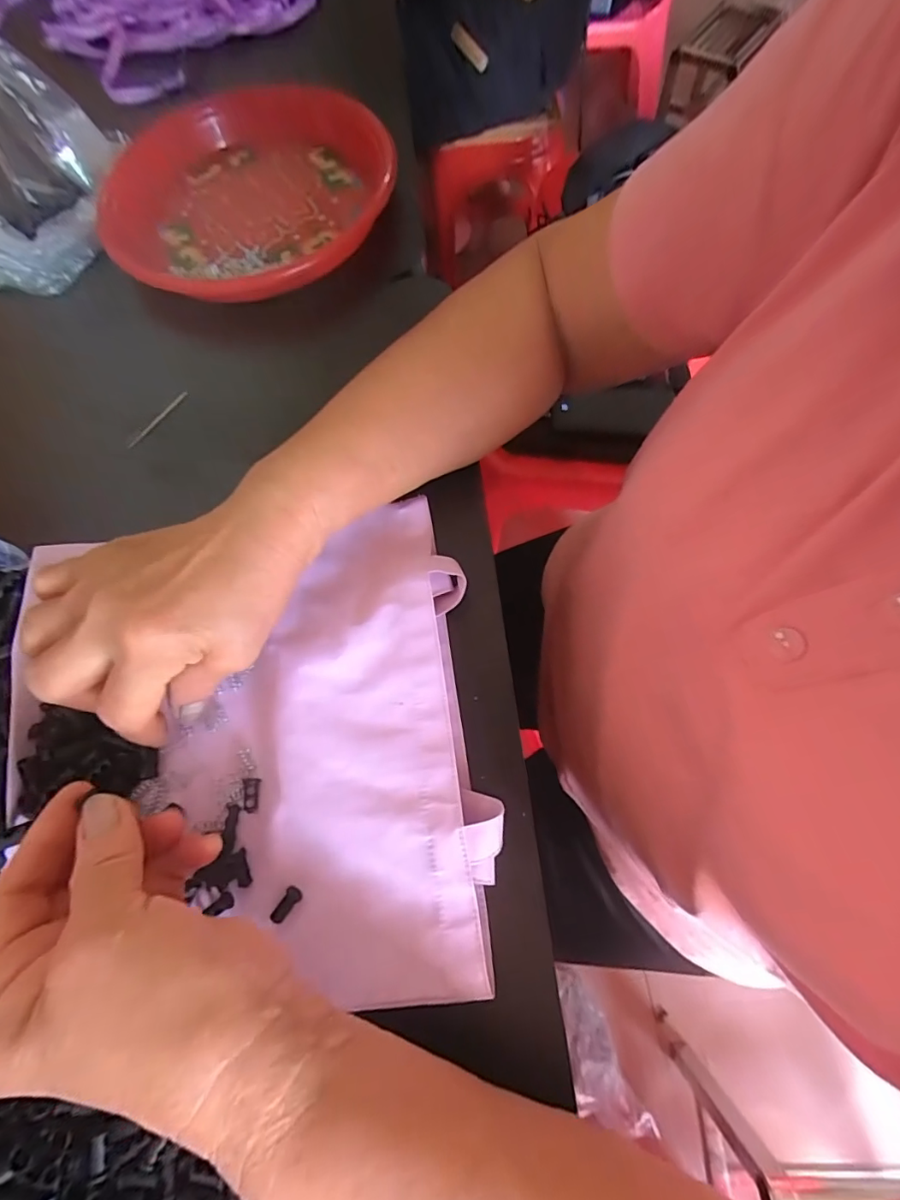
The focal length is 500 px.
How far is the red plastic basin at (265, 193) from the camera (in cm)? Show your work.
Edge pixels: (99, 193), (392, 193)
Actual size ≈ 23.7 cm
Size in pixels = 392 − 99 = 293 px
Distance from the camera = focal length × actual size / size in pixels = 500 × 23.7 / 293 = 40.4 cm
